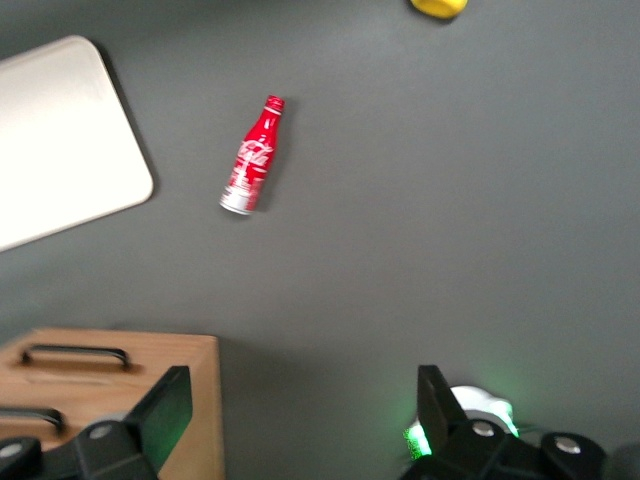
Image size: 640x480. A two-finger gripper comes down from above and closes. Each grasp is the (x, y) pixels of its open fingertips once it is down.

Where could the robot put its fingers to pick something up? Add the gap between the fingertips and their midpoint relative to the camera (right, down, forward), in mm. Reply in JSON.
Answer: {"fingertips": [[237, 147], [278, 163]], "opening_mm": 69, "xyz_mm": [-105, -135, 610]}

